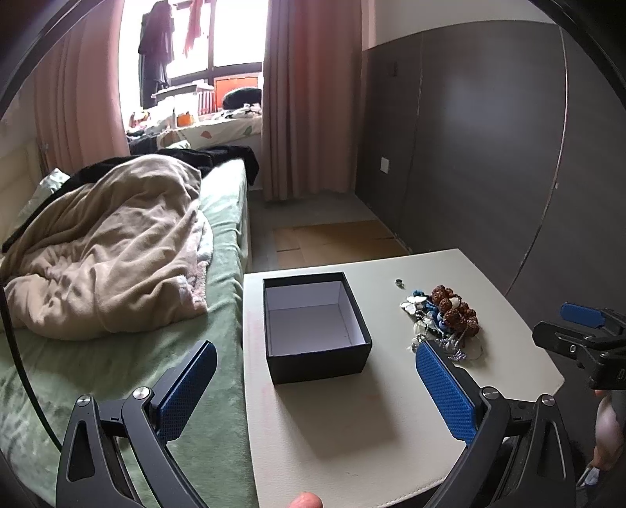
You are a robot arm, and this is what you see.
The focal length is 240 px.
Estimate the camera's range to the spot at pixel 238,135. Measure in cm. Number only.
136.4

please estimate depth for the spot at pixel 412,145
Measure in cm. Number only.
99.2

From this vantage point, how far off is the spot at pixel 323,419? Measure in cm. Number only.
20.9

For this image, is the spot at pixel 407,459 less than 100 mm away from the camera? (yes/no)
no

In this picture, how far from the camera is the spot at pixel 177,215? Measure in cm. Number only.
48.0

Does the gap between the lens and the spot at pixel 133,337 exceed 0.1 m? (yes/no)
yes

